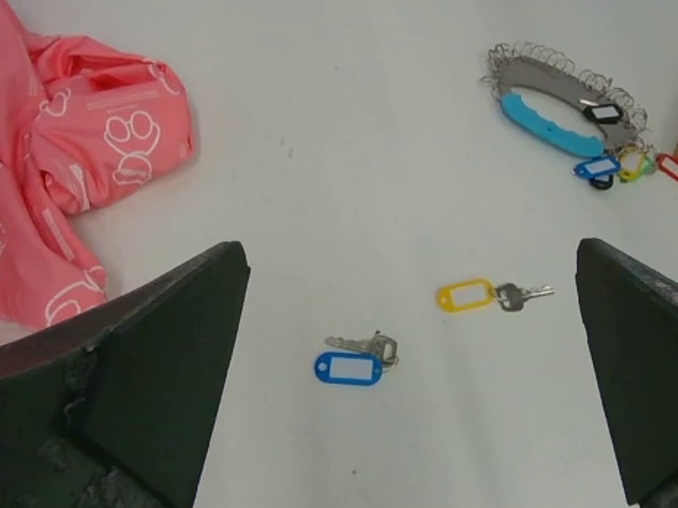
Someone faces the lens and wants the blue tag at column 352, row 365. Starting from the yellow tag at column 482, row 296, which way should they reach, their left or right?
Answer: Right
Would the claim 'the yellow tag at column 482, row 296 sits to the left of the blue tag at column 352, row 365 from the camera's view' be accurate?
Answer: No
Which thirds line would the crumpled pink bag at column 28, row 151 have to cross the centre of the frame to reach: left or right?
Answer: Right
